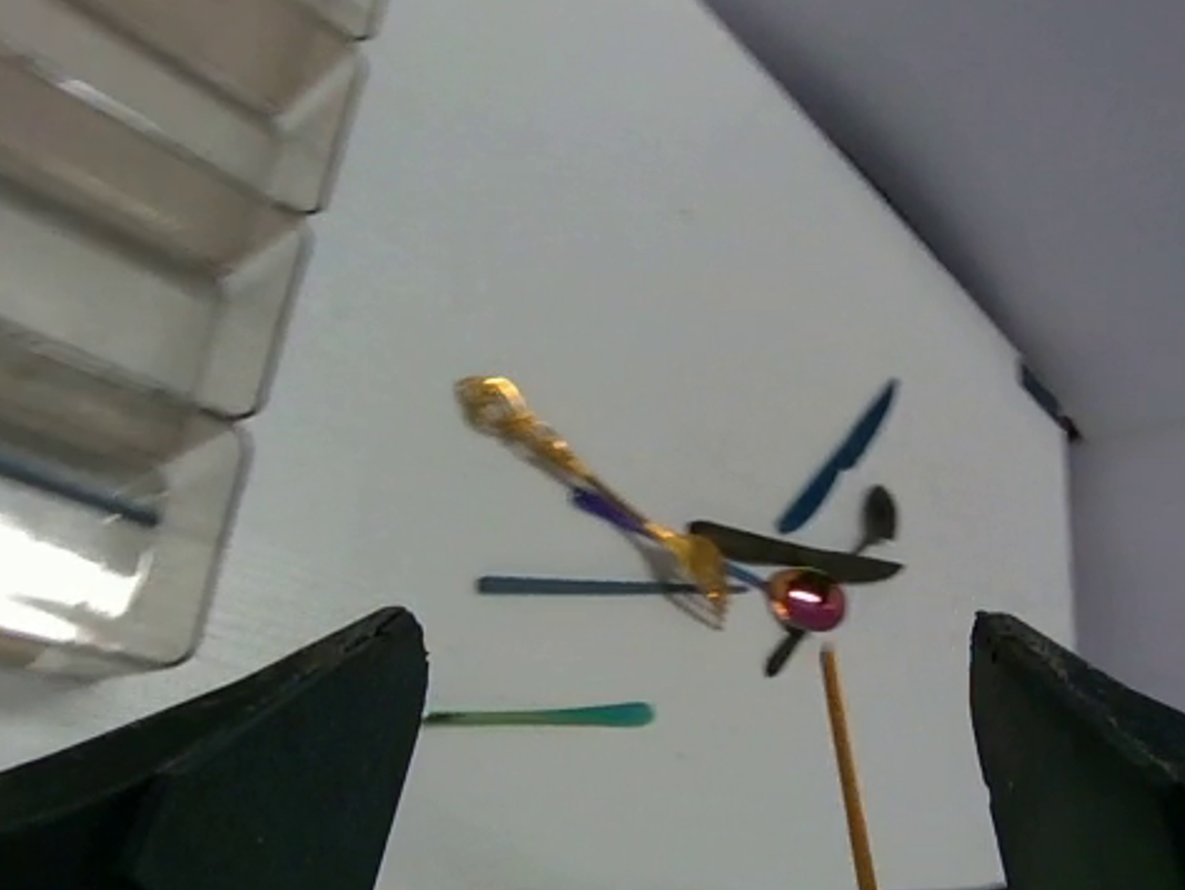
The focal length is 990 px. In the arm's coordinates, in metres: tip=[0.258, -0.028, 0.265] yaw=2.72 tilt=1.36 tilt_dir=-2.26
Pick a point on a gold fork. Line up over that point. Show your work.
Gold fork: at (492, 404)
Where the gripper would land: (62, 750)
Offset right in the picture ≈ 0.140 m
Offset up in the picture ≈ 0.170 m
Picture right, in the arm's axes = (cos(yaw), sin(yaw)) = (cos(2.72), sin(2.72)) = (-0.912, 0.409)
Picture up, in the arm's axes = (-sin(yaw), cos(yaw)) = (-0.409, -0.912)
Move = offset right × picture right + offset up × picture up = 0.140 × (-0.912, 0.409) + 0.170 × (-0.409, -0.912) = (-0.197, -0.098) m
Target = tip + move = (0.258, -0.028) + (-0.197, -0.098) = (0.061, -0.126) m
Length of the move = √((-0.197)² + (-0.098)²) = 0.220 m
Lined up before moving (within 0.02 m)? 0.220 ≥ 0.02, so no
